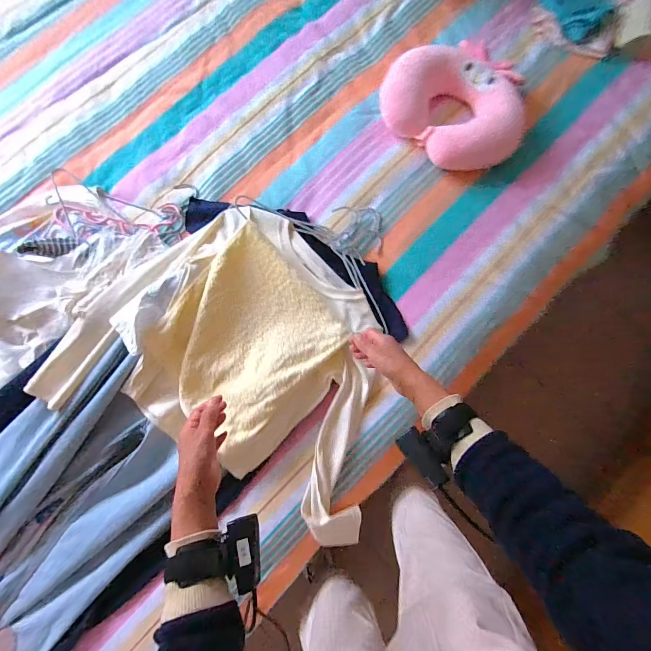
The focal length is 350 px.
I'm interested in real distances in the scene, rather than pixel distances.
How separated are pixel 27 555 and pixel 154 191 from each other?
29.49 inches

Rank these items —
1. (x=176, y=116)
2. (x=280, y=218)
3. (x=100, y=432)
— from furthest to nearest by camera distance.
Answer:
(x=176, y=116) → (x=280, y=218) → (x=100, y=432)

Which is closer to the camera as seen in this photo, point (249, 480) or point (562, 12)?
point (249, 480)

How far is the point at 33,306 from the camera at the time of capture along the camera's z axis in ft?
2.15

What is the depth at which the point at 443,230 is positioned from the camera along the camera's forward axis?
77.3cm

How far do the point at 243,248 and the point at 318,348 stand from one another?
24.6 cm

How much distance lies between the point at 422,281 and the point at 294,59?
24.78 inches

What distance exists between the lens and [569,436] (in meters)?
0.59

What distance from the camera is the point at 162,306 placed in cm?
63.3

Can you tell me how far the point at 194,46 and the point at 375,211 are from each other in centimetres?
62.2

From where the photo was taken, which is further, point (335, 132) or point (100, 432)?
point (335, 132)

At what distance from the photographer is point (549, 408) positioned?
63.2 cm

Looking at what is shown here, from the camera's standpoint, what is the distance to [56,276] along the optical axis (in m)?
0.70

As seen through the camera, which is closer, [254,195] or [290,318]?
[290,318]

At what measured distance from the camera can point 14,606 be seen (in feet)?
1.98

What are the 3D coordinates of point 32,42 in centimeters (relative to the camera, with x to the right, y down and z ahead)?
(-73.8, -71.4, 87.1)

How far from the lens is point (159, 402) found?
64.6cm

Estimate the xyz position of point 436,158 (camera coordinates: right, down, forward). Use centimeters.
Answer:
(24.9, -37.7, 77.9)

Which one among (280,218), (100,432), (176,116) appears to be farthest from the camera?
(176,116)

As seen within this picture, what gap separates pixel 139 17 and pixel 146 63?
5.50 inches

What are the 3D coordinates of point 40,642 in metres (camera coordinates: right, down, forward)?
(-0.489, 0.544, 0.594)

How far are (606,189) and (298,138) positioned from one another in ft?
2.27

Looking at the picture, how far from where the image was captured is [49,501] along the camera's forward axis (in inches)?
24.39
